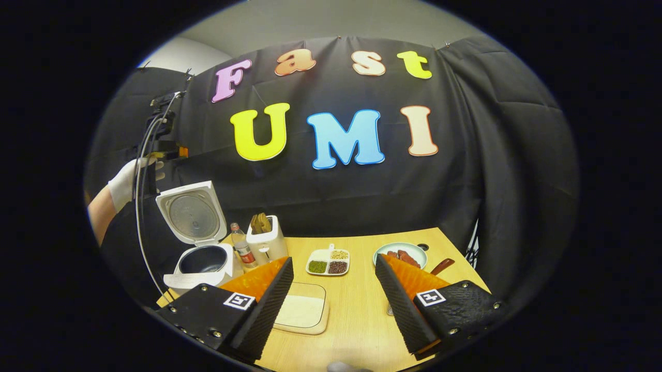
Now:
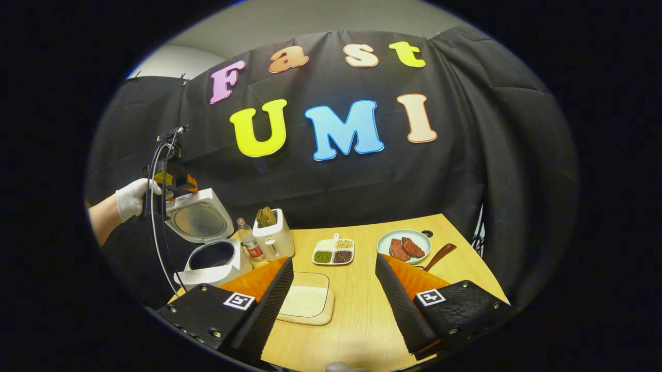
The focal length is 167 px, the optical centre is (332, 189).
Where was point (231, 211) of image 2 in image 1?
[226, 212]
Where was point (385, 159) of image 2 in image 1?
[384, 171]
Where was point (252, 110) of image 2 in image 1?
[254, 112]
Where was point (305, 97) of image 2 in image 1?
[309, 103]
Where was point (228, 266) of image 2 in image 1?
[220, 272]
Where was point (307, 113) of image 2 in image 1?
[309, 120]
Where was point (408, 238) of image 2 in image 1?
[404, 251]
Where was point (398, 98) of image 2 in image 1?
[402, 109]
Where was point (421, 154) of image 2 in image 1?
[421, 167]
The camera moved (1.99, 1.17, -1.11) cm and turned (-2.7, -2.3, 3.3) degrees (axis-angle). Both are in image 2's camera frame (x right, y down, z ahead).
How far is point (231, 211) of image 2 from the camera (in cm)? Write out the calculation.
Match in image 1: (226, 212)
Lens distortion: too large to triangulate
Depth ≈ 85.4 cm
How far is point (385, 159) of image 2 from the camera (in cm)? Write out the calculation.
Match in image 1: (384, 171)
Lens distortion: small
Without the rotation = (384, 171) rotated by (2.7, 2.3, -3.3) degrees = (390, 159)
Disparity in x = 390 - 385 = 5 px, too small to triangulate
Depth ≈ 74.1 cm
